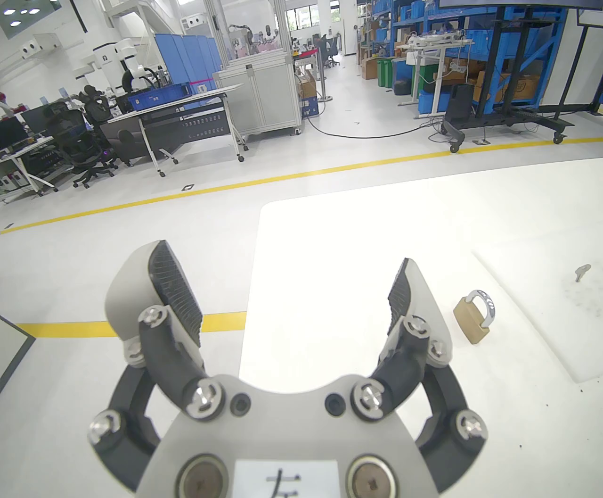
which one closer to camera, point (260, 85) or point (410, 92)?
Point (260, 85).
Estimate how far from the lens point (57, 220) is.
2.63 meters.
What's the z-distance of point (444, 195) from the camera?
0.44 meters.
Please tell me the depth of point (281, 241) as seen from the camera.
0.43 meters.
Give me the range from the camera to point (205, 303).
1.36 meters.
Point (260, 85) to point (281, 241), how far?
3.34 meters.
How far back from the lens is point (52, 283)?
1.77 meters.
